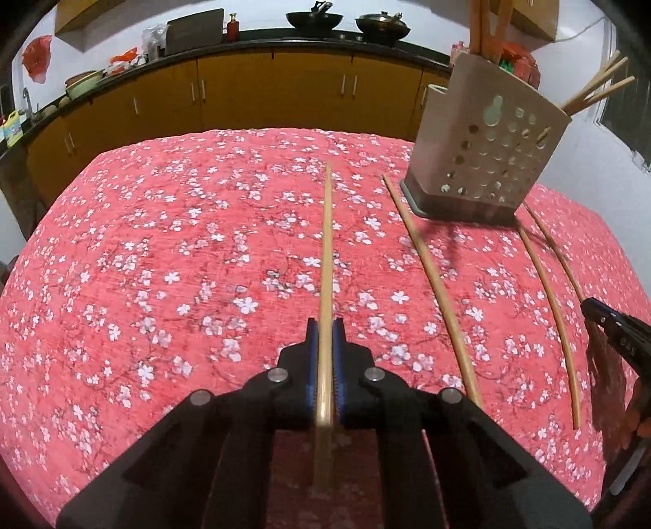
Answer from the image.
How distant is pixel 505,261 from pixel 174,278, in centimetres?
roughly 25.8cm

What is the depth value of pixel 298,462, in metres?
It's about 0.086m away.

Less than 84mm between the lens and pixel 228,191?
no

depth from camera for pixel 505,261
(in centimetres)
17.9cm or so.

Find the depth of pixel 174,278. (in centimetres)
I'd say 13.9cm.

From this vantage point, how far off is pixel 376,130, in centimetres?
The camera is 120.3cm from pixel 376,130.

